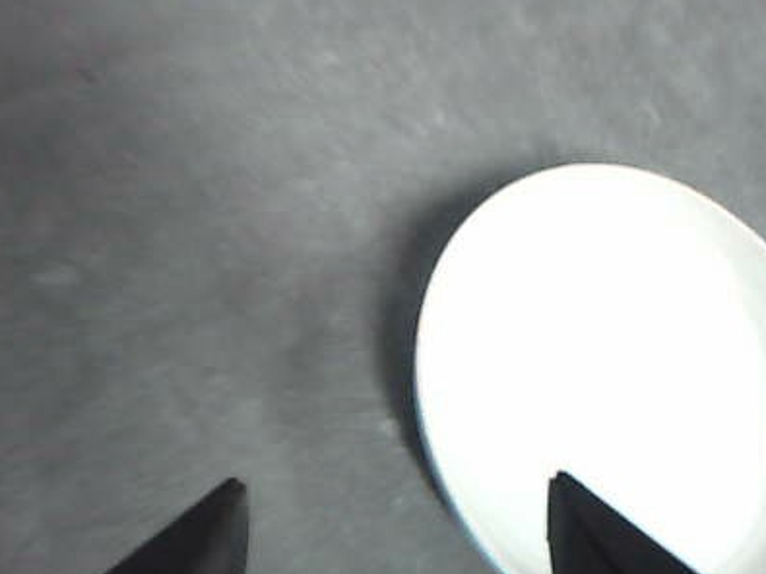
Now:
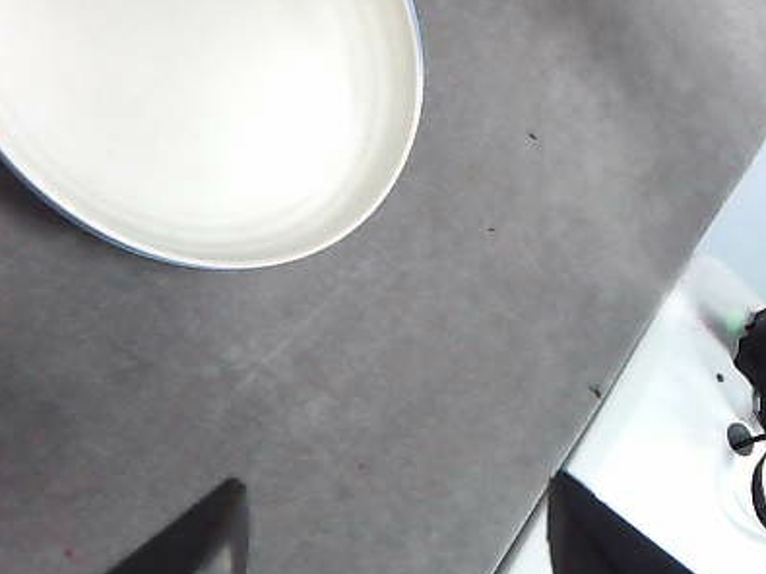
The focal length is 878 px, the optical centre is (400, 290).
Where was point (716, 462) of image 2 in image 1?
out of view
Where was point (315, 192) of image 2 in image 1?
[752, 515]
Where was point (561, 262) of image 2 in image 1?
out of view
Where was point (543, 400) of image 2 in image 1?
out of view
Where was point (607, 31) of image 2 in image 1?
out of view
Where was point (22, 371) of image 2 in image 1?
out of view
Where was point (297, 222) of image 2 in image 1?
[726, 550]
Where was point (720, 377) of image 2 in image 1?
out of view
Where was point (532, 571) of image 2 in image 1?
out of view
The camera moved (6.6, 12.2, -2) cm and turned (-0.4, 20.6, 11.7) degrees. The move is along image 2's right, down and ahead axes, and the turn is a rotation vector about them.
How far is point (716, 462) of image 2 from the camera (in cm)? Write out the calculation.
Match in image 1: out of view, so can't triangulate
Depth by eye ≈ 50.0 cm
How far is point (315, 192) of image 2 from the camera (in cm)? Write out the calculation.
Match in image 1: (752, 515)
Lens distortion: small
Corrected for the turn = (752, 515) rotated by (0.4, -20.6, -11.7) degrees = (455, 452)
Disparity in y = 452 - 192 = 260 px
Pixels from centre = 452 - 290 = 162 px
Depth = (focal length × move down - pixels from centre × move ahead) / disparity = (878 × 12.2 - 162 × (-2)) / 260 = (10711.6 - (-324)) / 260 = 11035.6 / 260 = 42.4 cm
